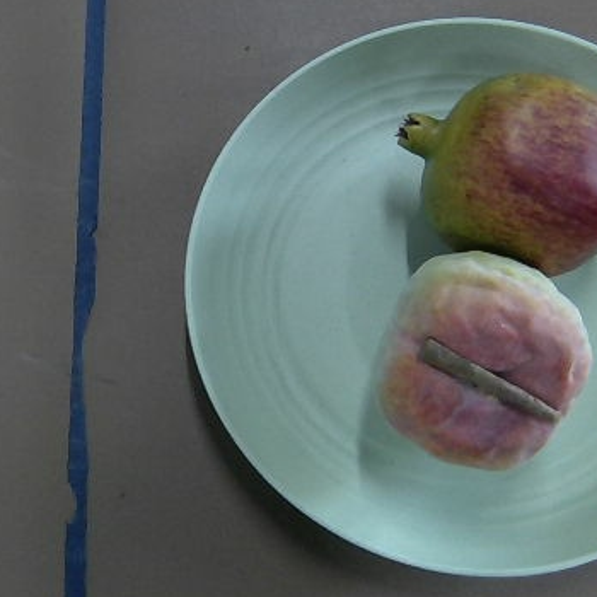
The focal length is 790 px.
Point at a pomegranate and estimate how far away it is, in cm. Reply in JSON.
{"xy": [527, 171], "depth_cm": 27.8}
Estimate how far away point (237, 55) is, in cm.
38.6
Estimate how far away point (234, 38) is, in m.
0.388
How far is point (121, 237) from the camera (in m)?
0.376
